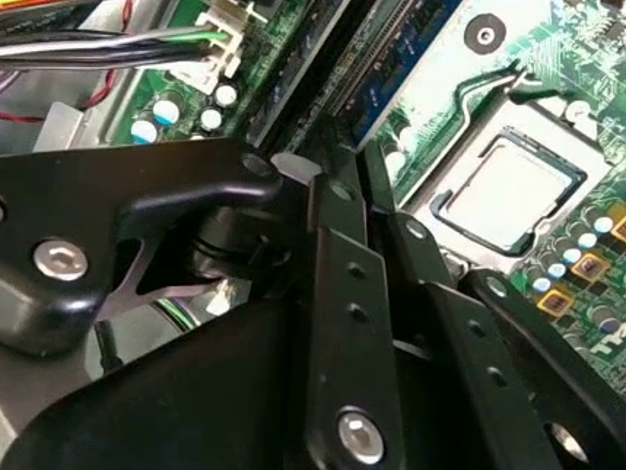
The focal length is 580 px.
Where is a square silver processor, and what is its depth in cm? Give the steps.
Position in the image: (520, 168)
Edges: (450, 250), (559, 123)
Span in the image = sqrt((559 - 450)^2 + (250 - 123)^2) = 167 px
True span ≈ 5.4 cm
Depth = focal length * true span / span in the image = 580 * 5.4 / 167 = 18.8 cm
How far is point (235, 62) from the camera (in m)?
0.150
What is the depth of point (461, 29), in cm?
16.6
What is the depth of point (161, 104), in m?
0.170
